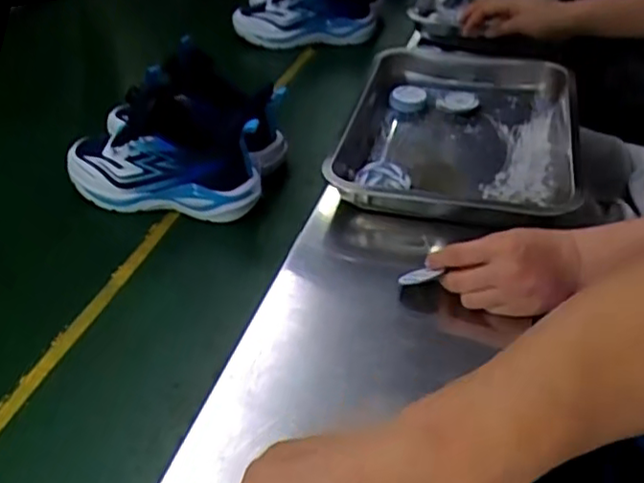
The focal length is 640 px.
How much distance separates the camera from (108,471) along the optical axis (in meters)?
0.502

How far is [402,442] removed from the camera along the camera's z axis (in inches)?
11.01

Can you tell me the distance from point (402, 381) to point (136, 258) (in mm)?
333

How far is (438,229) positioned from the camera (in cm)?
65.9

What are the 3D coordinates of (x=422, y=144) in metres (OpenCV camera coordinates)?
(0.123, -0.119, 0.788)

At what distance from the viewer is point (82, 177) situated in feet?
2.508

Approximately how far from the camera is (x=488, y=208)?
2.001 ft

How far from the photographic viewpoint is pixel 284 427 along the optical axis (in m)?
0.472

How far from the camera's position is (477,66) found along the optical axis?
90.7cm

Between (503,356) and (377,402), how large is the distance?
0.207 meters

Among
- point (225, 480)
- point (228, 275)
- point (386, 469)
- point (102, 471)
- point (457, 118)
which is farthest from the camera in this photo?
point (457, 118)

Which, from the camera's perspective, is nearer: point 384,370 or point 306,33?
point 384,370

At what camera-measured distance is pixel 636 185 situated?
734 millimetres

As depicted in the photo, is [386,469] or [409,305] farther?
[409,305]

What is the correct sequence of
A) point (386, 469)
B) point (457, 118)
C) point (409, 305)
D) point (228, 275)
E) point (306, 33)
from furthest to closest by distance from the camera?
point (306, 33), point (457, 118), point (228, 275), point (409, 305), point (386, 469)

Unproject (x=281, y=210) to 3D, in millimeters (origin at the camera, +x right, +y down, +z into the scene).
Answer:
(-48, -36, 751)

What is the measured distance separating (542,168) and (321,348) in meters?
0.343

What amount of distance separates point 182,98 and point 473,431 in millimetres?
598

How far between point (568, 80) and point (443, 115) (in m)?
0.182

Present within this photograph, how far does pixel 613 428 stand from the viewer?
0.290 m

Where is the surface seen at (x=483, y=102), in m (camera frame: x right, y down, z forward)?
(0.217, -0.187, 0.864)

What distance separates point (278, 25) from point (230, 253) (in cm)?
56.2

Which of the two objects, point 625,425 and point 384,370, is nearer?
point 625,425
